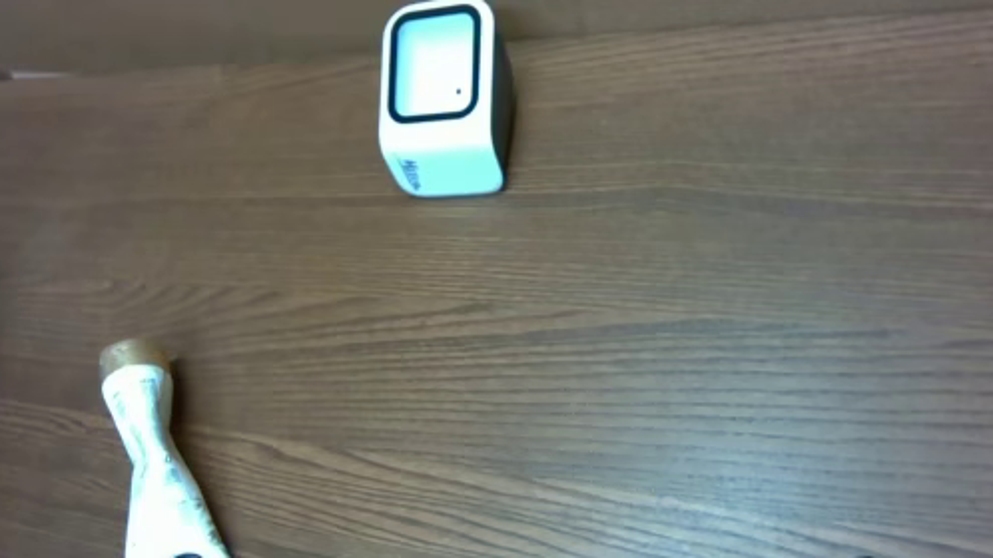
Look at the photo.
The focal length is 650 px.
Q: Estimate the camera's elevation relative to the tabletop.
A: about 40.3cm
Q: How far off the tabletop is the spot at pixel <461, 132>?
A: about 6.0cm
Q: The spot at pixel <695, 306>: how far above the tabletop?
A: about 0.0cm
